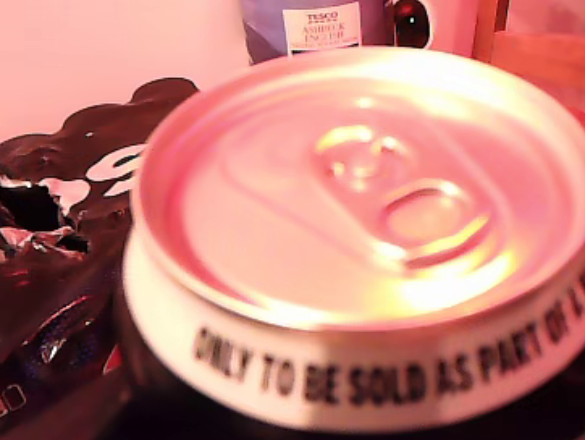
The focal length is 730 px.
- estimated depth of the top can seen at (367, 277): 7.3 centimetres
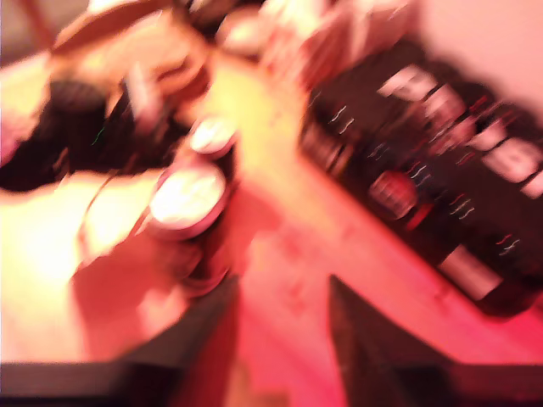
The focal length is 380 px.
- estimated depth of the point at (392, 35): 67.4 centimetres
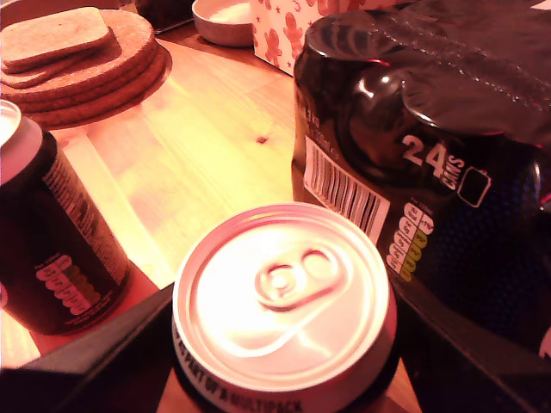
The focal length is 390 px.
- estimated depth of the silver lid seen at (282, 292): 9.4 centimetres
